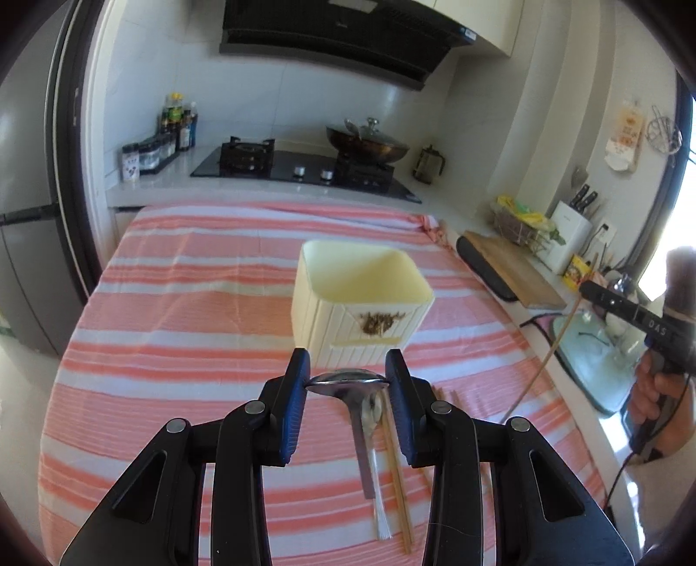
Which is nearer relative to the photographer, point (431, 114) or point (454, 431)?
point (454, 431)

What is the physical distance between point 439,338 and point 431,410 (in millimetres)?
404

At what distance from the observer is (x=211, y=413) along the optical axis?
0.848 feet

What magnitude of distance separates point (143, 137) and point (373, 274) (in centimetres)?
91.4

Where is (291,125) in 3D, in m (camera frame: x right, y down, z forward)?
(-0.237, -0.717, 1.010)

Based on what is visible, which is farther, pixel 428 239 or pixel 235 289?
pixel 428 239

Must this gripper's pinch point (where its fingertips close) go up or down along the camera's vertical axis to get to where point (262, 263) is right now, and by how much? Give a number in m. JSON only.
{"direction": "up", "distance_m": 0.081}

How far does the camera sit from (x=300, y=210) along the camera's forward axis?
652 mm

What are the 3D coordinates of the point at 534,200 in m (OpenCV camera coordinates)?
(0.746, -0.348, 0.826)

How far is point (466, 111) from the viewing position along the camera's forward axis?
0.916 meters

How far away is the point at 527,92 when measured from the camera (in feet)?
2.007

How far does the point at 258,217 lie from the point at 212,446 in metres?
0.610

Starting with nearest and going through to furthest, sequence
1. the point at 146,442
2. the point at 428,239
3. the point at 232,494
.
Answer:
the point at 232,494 → the point at 146,442 → the point at 428,239

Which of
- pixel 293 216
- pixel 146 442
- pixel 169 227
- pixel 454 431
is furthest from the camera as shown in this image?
pixel 293 216

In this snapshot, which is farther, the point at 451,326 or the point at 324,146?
the point at 324,146

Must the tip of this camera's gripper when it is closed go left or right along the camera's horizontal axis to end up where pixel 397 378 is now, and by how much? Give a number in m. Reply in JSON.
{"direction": "right", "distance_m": 0.020}

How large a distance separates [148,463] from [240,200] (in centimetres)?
66.6

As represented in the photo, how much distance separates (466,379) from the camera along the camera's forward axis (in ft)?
1.288

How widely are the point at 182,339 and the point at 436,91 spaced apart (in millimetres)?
1409

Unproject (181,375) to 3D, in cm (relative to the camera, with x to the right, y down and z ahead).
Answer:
(-20.6, 10.9, 28.0)

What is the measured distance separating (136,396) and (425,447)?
1.105 ft

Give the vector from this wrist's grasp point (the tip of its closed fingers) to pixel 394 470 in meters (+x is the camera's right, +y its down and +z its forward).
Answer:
(0.057, 0.177, 0.126)

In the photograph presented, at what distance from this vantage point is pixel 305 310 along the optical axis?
310 millimetres

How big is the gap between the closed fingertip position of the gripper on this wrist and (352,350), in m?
0.210

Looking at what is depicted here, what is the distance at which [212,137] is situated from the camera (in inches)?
36.97

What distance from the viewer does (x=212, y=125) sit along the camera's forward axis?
904mm

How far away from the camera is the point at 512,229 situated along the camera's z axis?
0.814m
